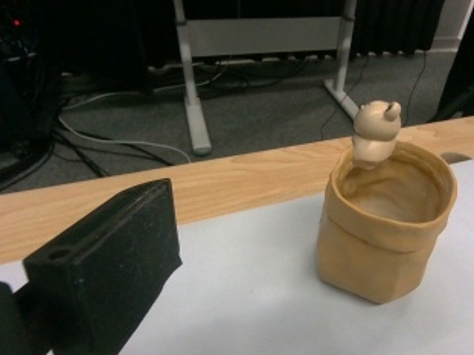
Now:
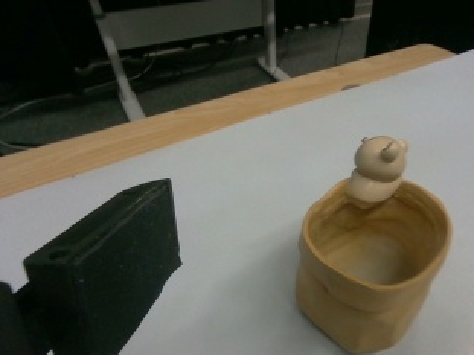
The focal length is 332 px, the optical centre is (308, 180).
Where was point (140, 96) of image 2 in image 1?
[204, 103]
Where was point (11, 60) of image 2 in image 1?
[97, 55]
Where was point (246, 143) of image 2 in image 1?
[313, 230]
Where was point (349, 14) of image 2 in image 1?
[426, 46]
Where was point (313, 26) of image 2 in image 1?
[386, 54]
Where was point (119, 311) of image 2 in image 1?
on the gripper
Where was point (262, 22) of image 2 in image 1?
[337, 45]
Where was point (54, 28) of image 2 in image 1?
[138, 30]
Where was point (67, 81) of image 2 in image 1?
[140, 80]
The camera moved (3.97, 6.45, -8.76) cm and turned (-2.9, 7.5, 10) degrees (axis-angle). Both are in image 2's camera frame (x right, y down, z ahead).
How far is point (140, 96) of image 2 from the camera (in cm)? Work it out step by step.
Same point in image 1: (204, 103)
Lens distortion: small
Without the rotation = (204, 103) rotated by (2.9, -7.5, -10) degrees = (138, 105)
Parallax in y = 105 - 96 = 9 px, too small to triangulate
Depth by eye ~ 163.1 cm
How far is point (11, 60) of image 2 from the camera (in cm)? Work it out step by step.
Same point in image 1: (97, 55)
Lens distortion: small
Without the rotation = (97, 55) rotated by (2.9, -7.5, -10) degrees = (2, 69)
Parallax in x = 2 - 11 = -9 px, too small to triangulate
Depth by eye ~ 134.9 cm
